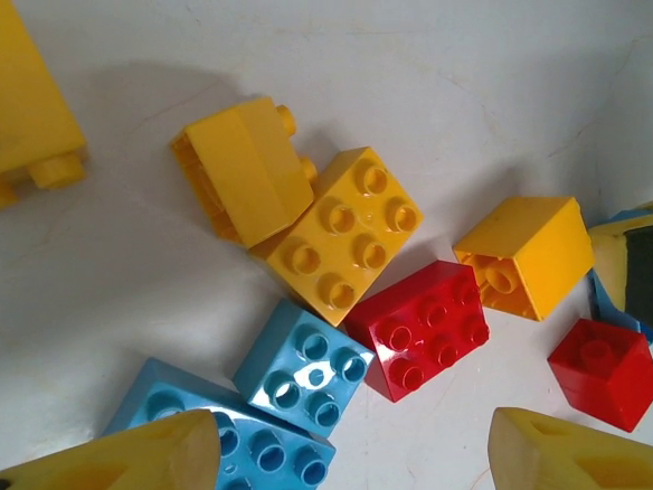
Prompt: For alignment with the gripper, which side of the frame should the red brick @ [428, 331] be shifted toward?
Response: left

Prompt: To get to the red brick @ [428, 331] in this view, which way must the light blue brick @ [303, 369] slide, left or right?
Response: right

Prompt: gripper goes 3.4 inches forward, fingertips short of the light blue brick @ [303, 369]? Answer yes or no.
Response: No.

